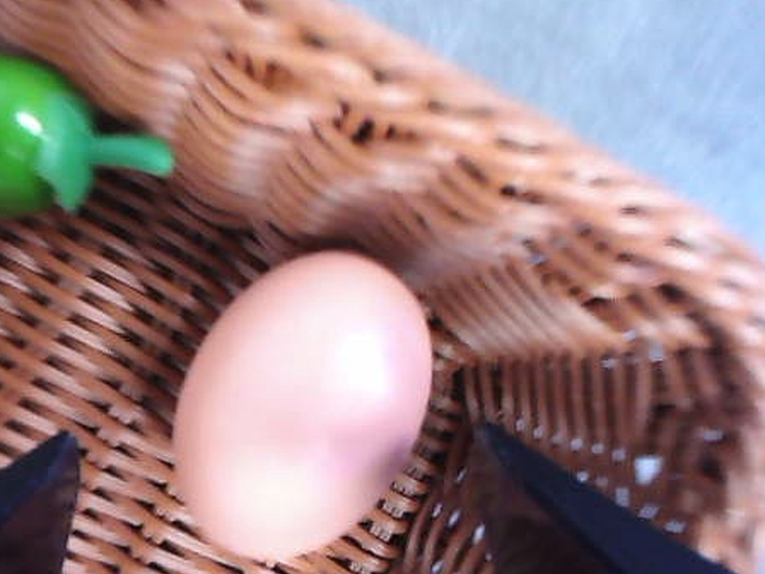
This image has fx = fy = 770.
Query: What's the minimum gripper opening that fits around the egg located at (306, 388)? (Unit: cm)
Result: 4.3 cm
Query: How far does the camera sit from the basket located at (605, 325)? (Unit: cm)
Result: 13.8 cm
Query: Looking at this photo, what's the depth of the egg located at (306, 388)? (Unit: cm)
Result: 13.3 cm
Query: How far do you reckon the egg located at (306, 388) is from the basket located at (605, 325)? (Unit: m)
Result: 0.054 m
